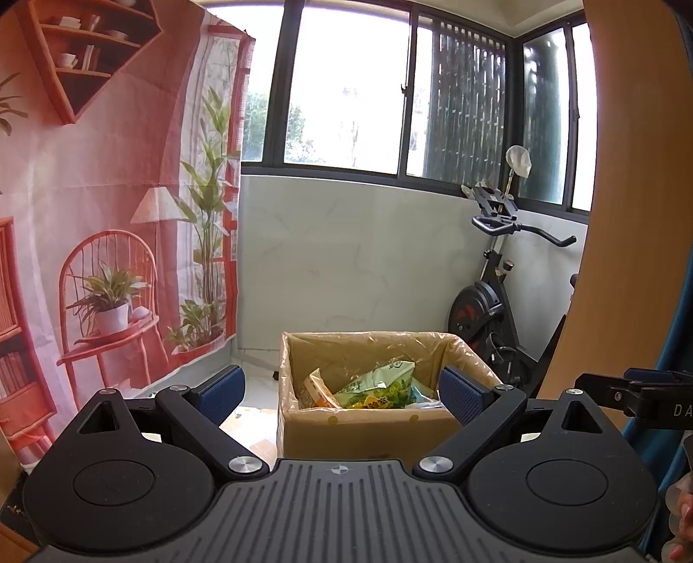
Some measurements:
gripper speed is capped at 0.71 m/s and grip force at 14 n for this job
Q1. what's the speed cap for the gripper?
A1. 0.71 m/s

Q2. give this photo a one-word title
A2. gripper

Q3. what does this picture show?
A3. a black gripper with blue pads faces an open box of packets in a room with a pinkish printed backdrop, wide windows and an exercise bike.

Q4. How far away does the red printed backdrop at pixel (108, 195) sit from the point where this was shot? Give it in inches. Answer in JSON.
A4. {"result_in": 29.8}

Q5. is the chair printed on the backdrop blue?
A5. no, it's red

